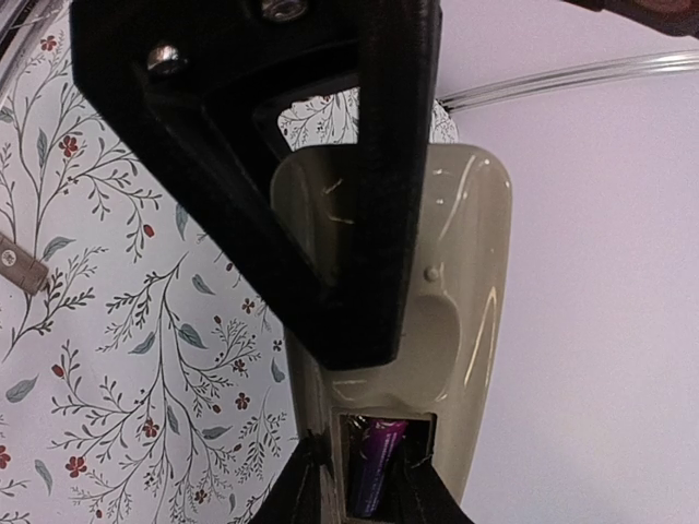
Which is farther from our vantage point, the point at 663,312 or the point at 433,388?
the point at 663,312

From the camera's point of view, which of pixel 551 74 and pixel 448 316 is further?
pixel 551 74

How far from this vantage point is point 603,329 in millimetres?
504

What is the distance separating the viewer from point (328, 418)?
0.262ft

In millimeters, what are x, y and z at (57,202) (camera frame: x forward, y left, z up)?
(211, 214, 42)

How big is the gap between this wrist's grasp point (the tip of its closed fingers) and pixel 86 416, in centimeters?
24.5

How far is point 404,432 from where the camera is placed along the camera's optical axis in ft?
0.262

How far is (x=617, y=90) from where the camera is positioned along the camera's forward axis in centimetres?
54.8

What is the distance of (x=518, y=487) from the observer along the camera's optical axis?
515 mm

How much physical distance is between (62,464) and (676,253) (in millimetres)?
807

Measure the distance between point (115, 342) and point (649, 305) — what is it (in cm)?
69.5

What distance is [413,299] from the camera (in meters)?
0.067

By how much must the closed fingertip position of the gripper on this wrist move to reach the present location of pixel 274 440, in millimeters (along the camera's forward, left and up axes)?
(261, 81, -137)

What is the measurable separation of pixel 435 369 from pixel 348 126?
44.9 cm

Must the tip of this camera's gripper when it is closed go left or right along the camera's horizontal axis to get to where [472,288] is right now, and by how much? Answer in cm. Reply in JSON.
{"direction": "right", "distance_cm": 2.2}

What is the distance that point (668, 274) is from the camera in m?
0.449

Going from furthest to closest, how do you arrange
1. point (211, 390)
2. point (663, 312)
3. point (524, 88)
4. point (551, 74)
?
point (524, 88), point (551, 74), point (663, 312), point (211, 390)

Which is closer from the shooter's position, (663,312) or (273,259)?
(273,259)

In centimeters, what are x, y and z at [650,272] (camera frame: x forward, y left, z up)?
(47.0, -48.7, -2.1)

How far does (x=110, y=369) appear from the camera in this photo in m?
0.237

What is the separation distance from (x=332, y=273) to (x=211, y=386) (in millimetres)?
290

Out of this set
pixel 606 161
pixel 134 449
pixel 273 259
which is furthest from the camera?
pixel 606 161

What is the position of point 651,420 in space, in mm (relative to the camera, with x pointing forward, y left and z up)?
(412, -470, -252)

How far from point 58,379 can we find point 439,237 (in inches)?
11.12

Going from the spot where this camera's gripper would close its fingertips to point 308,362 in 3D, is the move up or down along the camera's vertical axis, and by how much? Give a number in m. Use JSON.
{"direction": "up", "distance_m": 0.029}

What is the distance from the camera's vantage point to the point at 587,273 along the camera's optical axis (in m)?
0.542

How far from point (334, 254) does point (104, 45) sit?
2.16 inches
